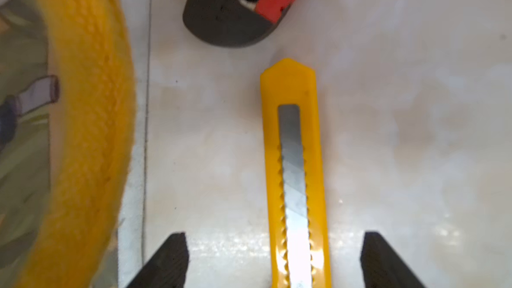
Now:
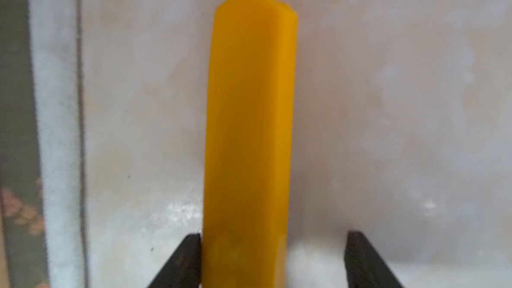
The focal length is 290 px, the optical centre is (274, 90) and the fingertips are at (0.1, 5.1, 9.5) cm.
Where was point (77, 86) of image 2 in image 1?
[144, 147]
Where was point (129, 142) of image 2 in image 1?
[176, 184]
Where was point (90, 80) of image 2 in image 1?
[152, 142]
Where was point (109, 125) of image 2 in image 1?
[163, 173]
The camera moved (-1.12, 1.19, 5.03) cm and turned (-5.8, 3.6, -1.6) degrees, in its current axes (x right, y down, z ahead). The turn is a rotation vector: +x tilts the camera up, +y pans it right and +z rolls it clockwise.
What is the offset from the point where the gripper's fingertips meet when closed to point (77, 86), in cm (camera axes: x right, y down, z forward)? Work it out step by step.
In image 1: (144, 147)
Lens distortion: small
Corrected for the turn = (144, 147) rotated by (5.8, -3.6, 1.6) degrees = (122, 114)
Disparity in x = 122 - 77 = 45 px
Pixels from centre = 122 - 274 = -152 px
Depth = (focal length * move right - pixels from centre * move ahead) / disparity = (290 * (-1.12) - (-152) * 5.03) / 45 = (-324.8 - (-764.56)) / 45 = 439.76 / 45 = 9.8 cm
Right of the camera = (x - centre x) * depth / focal length = (77 - 274) * 9.8 / 290 = -6.7 cm
Down from the camera = (y - centre y) * depth / focal length = (86 - 90) * 9.8 / 290 = -0.1 cm
From the fingertips = (right, down, depth) - fingertips = (-6.7, -0.1, 9.8) - (0.1, 5.1, 9.5) = (-6.8, -5.2, 0.3) cm
Would the fingertips close on that exact spot? no
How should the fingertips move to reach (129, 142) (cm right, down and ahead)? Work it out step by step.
In image 1: (176, 184)
Lens distortion: small
Corrected for the turn = (176, 184) rotated by (5.8, -3.6, 1.6) degrees = (156, 151)
Disparity in x = 156 - 129 = 27 px
Pixels from centre = 156 - 274 = -118 px
Depth = (focal length * move right - pixels from centre * move ahead) / disparity = (290 * (-1.12) - (-118) * 5.03) / 27 = (-324.8 - (-593.54)) / 27 = 268.74 / 27 = 10.0 cm
Right of the camera = (x - centre x) * depth / focal length = (129 - 274) * 10.0 / 290 = -5.0 cm
Down from the camera = (y - centre y) * depth / focal length = (142 - 90) * 10.0 / 290 = 1.8 cm
From the fingertips = (right, down, depth) - fingertips = (-5.0, 1.8, 10.0) - (0.1, 5.1, 9.5) = (-5.1, -3.3, 0.5) cm
Would the fingertips close on that exact spot? no
